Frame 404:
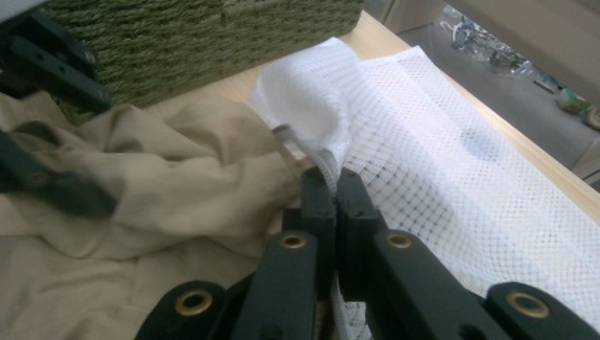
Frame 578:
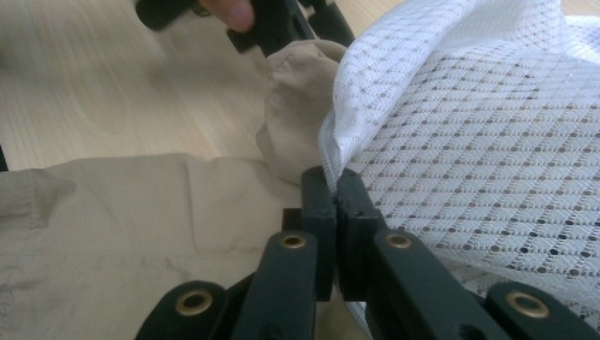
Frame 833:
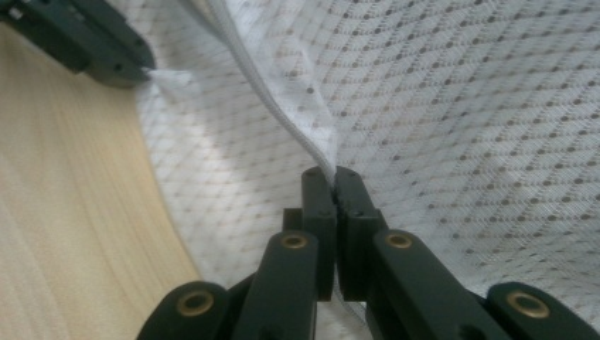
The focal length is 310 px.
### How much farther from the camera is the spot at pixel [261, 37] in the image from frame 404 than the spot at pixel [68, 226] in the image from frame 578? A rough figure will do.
15 cm.

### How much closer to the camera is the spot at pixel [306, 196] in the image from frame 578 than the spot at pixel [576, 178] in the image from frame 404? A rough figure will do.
28 cm.

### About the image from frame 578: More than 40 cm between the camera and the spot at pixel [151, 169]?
No.

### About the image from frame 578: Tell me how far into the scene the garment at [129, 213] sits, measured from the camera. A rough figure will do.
Approximately 18 cm.

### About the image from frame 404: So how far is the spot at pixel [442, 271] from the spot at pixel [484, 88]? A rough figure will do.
Approximately 217 cm.

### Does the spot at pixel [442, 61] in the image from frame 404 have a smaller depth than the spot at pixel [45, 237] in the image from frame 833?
No.

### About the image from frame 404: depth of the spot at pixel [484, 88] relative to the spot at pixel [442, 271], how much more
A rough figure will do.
Approximately 180 cm.

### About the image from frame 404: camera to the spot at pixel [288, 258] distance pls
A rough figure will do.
Approximately 6 cm.

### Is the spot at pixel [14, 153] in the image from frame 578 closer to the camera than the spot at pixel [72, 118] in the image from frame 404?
Yes.

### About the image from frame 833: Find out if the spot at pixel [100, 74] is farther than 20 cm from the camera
No.

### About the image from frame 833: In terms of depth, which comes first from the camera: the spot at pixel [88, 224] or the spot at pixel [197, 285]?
The spot at pixel [197, 285].

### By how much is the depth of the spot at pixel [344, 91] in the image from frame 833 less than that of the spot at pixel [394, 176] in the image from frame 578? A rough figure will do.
2 cm.

